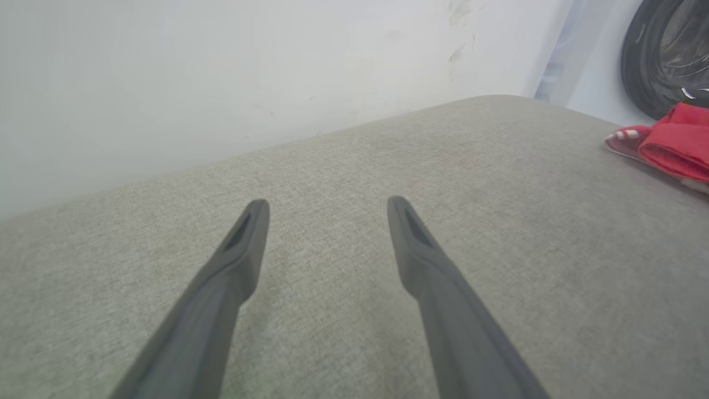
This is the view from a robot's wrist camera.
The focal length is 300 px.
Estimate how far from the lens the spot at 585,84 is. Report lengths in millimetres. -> 869 mm
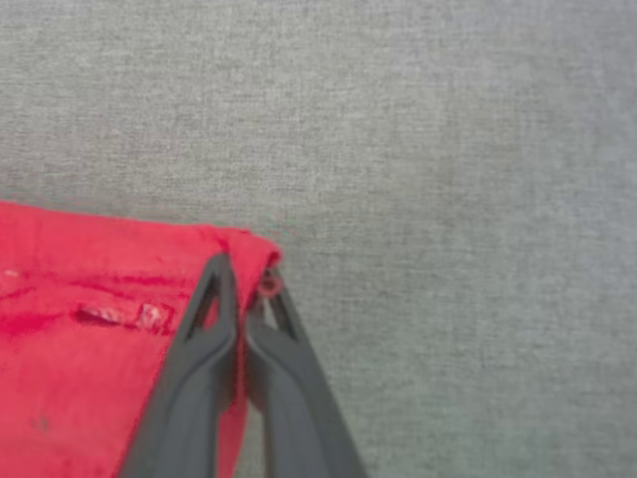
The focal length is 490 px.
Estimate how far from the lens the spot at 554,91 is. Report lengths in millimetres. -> 162 mm
